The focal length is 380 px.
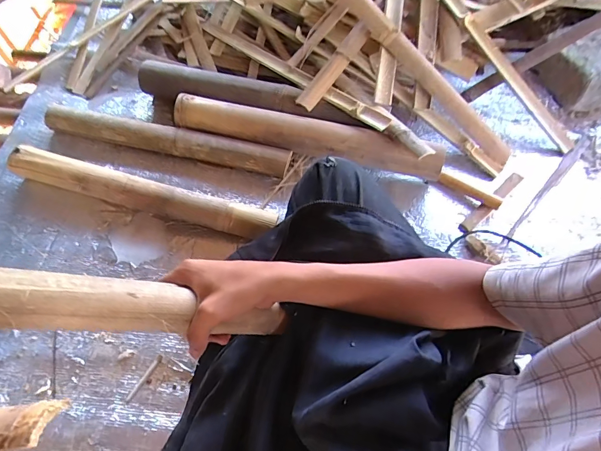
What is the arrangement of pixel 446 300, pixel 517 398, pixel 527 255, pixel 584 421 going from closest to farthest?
pixel 584 421
pixel 517 398
pixel 446 300
pixel 527 255

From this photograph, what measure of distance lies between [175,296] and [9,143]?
0.646 meters

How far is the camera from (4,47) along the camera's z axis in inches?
55.85

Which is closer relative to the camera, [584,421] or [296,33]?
[584,421]

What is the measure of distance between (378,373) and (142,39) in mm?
936

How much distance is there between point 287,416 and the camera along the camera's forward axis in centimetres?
39.7

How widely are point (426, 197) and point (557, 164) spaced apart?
28.1 centimetres

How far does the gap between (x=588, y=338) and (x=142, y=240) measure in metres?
0.620

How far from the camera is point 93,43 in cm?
90.9

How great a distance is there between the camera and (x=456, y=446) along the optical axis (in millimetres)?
394

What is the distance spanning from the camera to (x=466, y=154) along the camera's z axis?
792 millimetres

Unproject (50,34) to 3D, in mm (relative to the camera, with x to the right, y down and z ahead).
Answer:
(-1137, -868, 1619)

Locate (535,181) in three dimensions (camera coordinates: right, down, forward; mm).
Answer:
(449, -85, 771)

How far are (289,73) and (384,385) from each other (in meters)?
0.624

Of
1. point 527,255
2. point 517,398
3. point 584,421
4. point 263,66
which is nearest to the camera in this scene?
point 584,421

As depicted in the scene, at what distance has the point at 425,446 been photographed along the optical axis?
15.16 inches

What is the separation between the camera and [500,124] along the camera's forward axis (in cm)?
85.5

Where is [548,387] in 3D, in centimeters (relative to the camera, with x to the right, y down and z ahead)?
(21.3, 14.0, 34.7)

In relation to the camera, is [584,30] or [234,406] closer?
[234,406]

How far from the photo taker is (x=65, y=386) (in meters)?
0.552

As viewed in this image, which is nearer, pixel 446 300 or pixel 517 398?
pixel 517 398

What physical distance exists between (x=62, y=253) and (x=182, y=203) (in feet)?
0.767

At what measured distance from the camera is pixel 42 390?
1.779 feet
